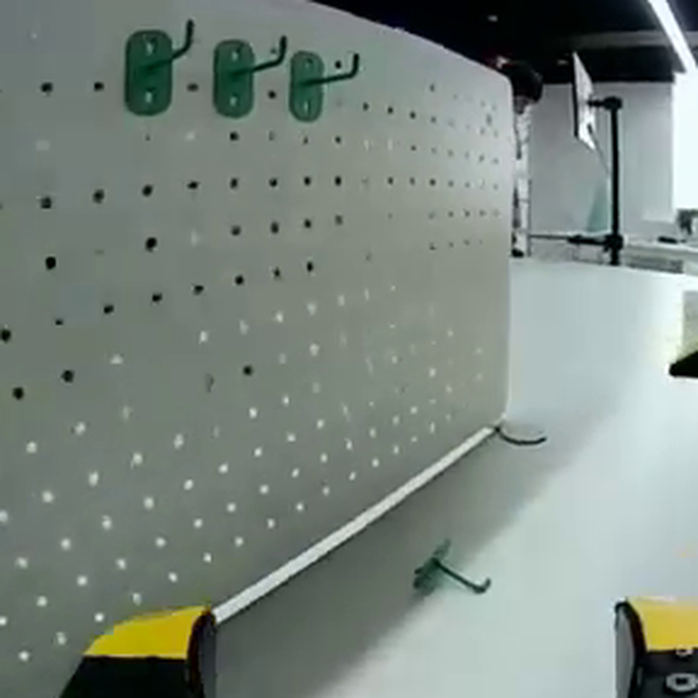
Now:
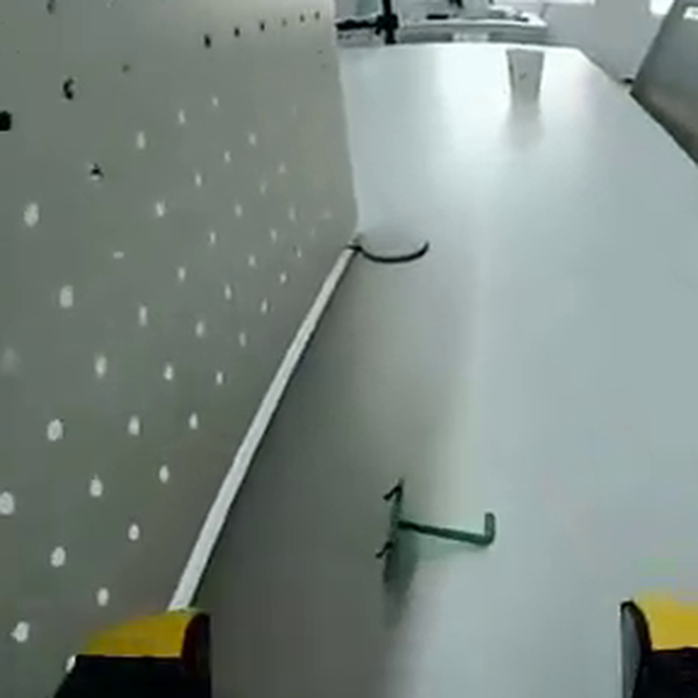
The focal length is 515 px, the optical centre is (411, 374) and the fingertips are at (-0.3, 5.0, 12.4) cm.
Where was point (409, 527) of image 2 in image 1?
[442, 569]
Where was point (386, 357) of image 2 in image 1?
[478, 495]
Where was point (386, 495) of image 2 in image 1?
[436, 548]
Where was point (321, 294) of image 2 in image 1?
[451, 453]
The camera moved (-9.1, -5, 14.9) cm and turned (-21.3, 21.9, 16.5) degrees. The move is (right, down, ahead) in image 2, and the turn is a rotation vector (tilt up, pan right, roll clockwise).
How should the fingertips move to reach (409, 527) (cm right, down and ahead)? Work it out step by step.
Same point in image 1: (442, 569)
Lens distortion: small
Corrected for the turn = (442, 569) rotated by (21.3, -21.9, -16.5) degrees = (271, 385)
Disparity in y = 385 - 527 = -142 px
Pixels from centre = 385 - 374 = 11 px
Depth = (focal length * move down - pixels from centre * move ahead) / disparity = (515 * (-5) - 11 * 14.9) / (-142) = (-2575 - 163.9) / (-142) = -2738.9 / (-142) = 19.3 cm
Right of the camera ~ -0.1 cm
Down from the camera ~ 5.9 cm
From the fingertips = (right, down, depth) - fingertips = (-0.1, 5.9, 19.3) - (-0.3, 5.0, 12.4) = (0.2, 0.9, 6.9) cm
Between the fingers? no
